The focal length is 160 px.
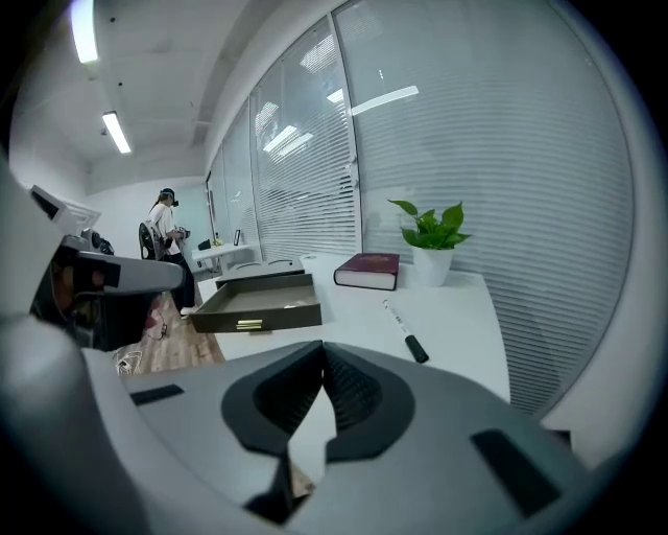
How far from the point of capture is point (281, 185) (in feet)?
3.254

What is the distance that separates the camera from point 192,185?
270.4 centimetres

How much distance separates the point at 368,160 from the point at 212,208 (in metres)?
3.565

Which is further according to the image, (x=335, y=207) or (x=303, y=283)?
(x=335, y=207)

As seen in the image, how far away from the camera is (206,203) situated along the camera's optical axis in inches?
118.24

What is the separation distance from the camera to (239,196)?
155.4 centimetres

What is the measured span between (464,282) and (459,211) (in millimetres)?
191

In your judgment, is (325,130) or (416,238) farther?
(325,130)

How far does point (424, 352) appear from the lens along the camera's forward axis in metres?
0.159

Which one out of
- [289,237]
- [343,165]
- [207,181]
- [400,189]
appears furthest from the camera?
[207,181]

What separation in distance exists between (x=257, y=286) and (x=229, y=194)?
2090 millimetres

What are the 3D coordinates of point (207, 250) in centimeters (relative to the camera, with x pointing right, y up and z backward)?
(-161.1, 22.2, -179.8)

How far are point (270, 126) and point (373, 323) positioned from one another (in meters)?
1.429

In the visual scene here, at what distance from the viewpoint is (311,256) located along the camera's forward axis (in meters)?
0.819

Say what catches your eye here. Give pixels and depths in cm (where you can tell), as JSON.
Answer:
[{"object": "marker", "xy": [404, 330], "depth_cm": 20.8}, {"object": "drawer", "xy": [257, 306]}, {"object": "book", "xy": [367, 270], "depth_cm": 38.8}]

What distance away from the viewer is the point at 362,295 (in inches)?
13.91

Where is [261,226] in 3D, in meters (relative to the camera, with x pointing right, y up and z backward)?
(-0.597, 0.365, -1.330)

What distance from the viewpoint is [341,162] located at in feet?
2.107
